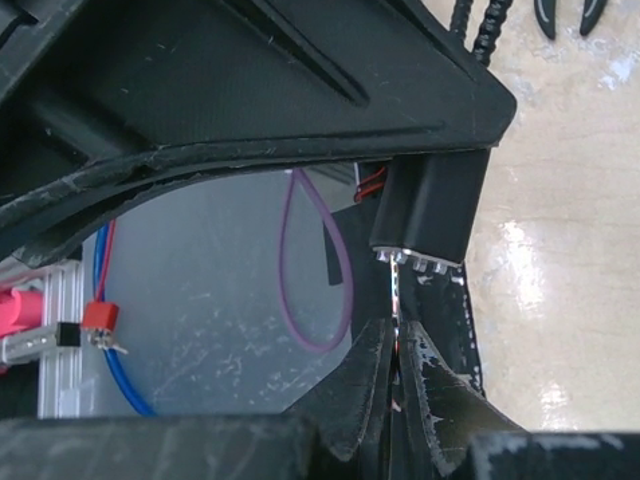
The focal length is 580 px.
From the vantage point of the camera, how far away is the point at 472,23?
1.593 feet

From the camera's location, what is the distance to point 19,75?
9.8cm

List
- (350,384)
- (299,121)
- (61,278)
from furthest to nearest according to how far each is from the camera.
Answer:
(61,278), (299,121), (350,384)

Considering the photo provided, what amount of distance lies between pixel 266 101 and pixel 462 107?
0.138ft

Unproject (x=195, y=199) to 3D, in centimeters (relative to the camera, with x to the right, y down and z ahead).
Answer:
(-13.2, -4.5, 65.9)

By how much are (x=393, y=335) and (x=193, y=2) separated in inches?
3.05

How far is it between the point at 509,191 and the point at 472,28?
150 millimetres

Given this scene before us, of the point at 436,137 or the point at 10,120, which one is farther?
the point at 436,137

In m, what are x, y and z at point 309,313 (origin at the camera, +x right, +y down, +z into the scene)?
(-0.008, 0.066, 0.534)

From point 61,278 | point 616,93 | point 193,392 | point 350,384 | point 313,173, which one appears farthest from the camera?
point 61,278

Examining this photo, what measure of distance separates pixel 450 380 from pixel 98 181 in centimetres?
6.9

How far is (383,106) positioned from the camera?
0.400ft

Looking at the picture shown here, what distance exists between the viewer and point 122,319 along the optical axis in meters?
0.702

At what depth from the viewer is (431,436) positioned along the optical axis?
0.243ft

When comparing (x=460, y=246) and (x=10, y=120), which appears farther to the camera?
(x=460, y=246)

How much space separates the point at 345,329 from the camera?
50.6 cm

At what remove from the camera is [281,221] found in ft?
1.886

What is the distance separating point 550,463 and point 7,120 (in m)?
0.101

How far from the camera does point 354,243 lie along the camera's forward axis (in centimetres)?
51.4

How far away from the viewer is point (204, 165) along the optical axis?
0.384 feet

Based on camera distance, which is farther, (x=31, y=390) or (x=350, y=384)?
(x=31, y=390)

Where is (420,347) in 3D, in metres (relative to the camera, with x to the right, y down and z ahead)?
(0.020, 0.022, 0.115)

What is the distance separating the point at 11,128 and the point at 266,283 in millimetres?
472
